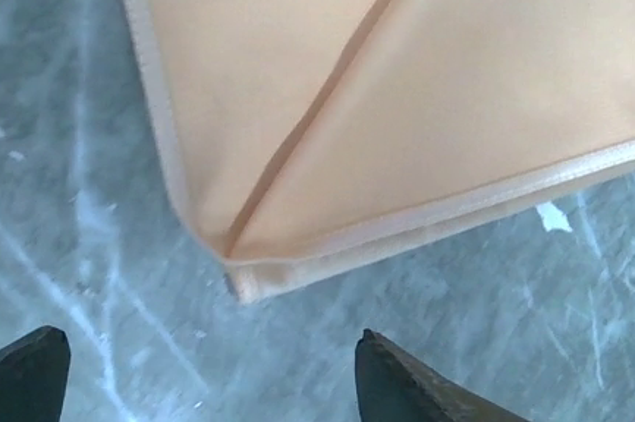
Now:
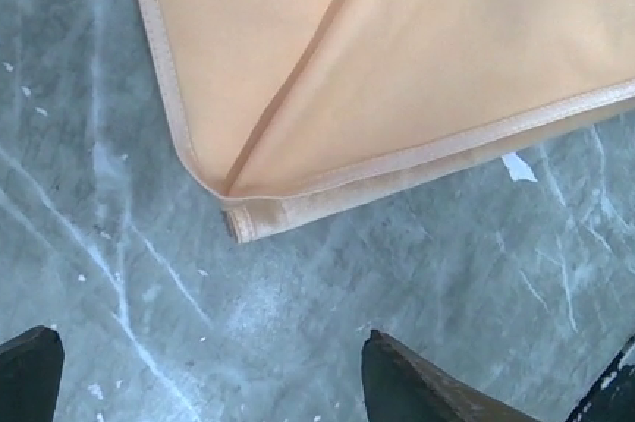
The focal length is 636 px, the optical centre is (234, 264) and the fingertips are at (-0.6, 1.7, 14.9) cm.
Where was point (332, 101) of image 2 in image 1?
[350, 147]
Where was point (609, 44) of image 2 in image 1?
out of view
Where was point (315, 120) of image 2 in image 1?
[331, 168]
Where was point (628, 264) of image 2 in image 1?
out of view
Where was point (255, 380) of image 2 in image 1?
out of view
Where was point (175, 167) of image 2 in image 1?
[170, 219]
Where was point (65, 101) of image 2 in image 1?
[44, 144]
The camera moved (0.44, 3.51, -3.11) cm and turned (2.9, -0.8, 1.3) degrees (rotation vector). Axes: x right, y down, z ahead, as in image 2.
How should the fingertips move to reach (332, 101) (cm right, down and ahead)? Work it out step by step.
Same point in image 1: (350, 147)
Lens distortion: small
With the camera's turn undone = (350, 147) rotated by (-2.9, 0.8, -1.3) degrees = (356, 177)
Shift in y = 177 - 101 = 76 px
Pixels from centre = 177 - 264 = -87 px
Depth = (focal length × move down - pixels from centre × move ahead) / shift = (636 × 3.51 - (-87) × (-3.11)) / 76 = (2232.36 - 270.57) / 76 = 1961.79 / 76 = 25.8 cm
Right of the camera = (x - centre x) × depth / focal length = (332 - 234) × 25.8 / 636 = 4.0 cm
Down from the camera = (y - centre y) × depth / focal length = (101 - 264) × 25.8 / 636 = -6.6 cm
Offset = (right, down, depth) - fingertips = (4.0, -6.6, 25.8) - (-0.6, 1.7, 14.9) = (4.6, -8.3, 10.9) cm
Between the fingers? no
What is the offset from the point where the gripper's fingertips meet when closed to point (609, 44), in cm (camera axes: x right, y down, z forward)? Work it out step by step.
Same point in image 1: out of view, so can't triangulate
Estimated depth ≈ 27.6 cm
Right of the camera ≈ 16.5 cm
Down from the camera ≈ -9.7 cm
Offset = (right, down, depth) - fingertips = (16.5, -9.7, 27.6) - (-0.6, 1.7, 14.9) = (17.1, -11.4, 12.7) cm
Between the fingers? no
